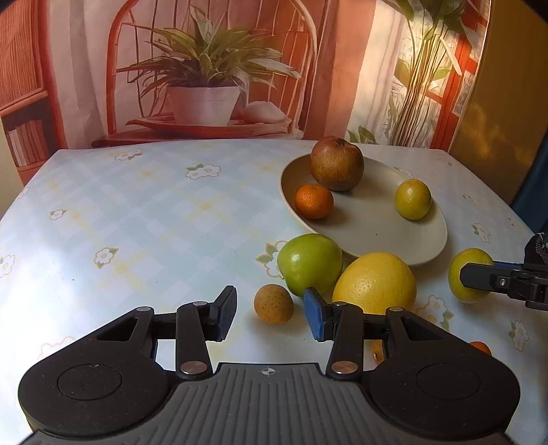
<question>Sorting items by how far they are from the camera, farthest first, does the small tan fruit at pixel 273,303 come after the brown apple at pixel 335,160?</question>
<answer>Yes</answer>
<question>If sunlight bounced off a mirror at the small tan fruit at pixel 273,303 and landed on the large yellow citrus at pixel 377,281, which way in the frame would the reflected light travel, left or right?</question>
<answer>Right</answer>
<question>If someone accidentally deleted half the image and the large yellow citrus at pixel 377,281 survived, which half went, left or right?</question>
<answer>Left</answer>
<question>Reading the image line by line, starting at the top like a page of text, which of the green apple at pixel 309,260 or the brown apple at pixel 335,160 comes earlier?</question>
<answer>The brown apple</answer>
